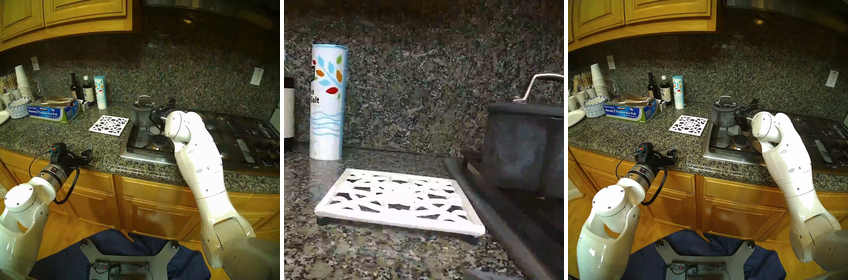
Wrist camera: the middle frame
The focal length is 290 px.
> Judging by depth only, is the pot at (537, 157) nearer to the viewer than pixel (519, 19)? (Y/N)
Y
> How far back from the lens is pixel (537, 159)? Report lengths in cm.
about 34.7 cm
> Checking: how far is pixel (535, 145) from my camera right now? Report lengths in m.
about 0.346 m
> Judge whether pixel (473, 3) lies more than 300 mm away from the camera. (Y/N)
Y
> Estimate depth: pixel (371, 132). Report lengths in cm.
about 67.8 cm
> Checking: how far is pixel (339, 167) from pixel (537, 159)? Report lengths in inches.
about 12.7 in
